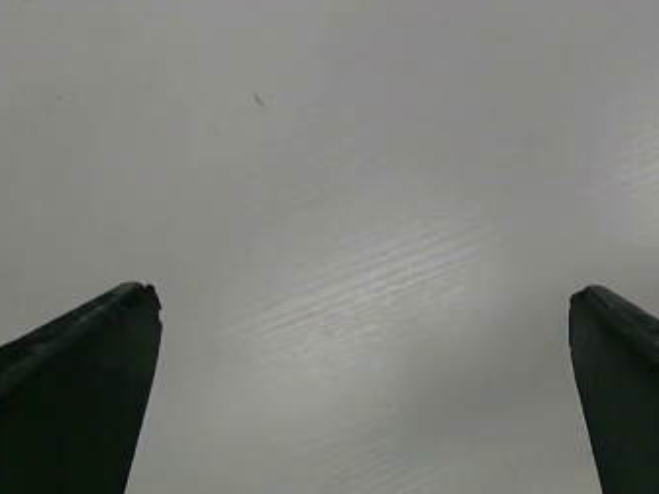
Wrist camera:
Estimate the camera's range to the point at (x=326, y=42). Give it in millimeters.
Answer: 379 millimeters
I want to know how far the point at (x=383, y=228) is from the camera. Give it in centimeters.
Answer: 36.5 centimeters
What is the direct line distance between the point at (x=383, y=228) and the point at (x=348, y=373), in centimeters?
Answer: 7.0 centimeters
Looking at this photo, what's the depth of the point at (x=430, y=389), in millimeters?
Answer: 354 millimeters
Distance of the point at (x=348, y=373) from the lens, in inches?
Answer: 14.3 inches
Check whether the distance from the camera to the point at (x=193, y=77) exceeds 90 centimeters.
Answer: no
